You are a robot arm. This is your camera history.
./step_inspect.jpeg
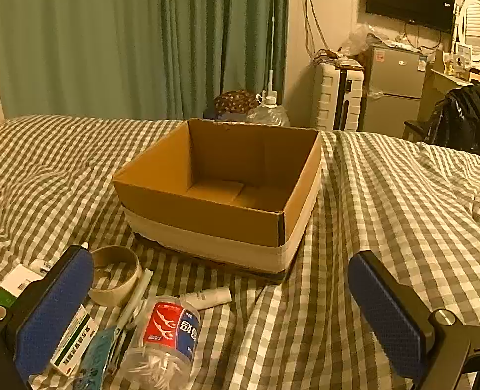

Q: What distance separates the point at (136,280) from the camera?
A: 0.3 meters
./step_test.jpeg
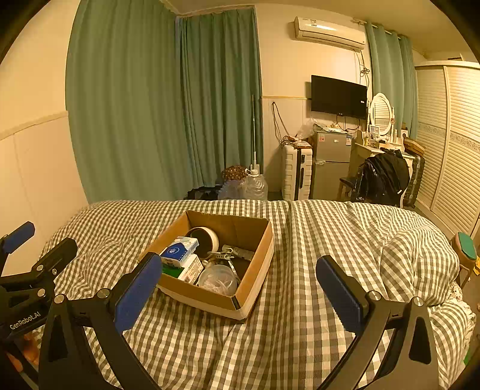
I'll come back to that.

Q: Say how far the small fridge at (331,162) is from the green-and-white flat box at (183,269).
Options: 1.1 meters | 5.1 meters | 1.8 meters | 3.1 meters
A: 1.8 meters
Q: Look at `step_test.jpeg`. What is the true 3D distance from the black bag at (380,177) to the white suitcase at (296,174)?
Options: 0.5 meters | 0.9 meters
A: 0.9 meters
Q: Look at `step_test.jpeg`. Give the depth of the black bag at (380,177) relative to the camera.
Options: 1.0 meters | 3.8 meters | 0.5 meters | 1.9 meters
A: 1.0 meters
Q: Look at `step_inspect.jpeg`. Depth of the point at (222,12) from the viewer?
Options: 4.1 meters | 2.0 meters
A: 2.0 meters
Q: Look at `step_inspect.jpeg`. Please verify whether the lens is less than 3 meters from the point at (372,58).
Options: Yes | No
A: Yes
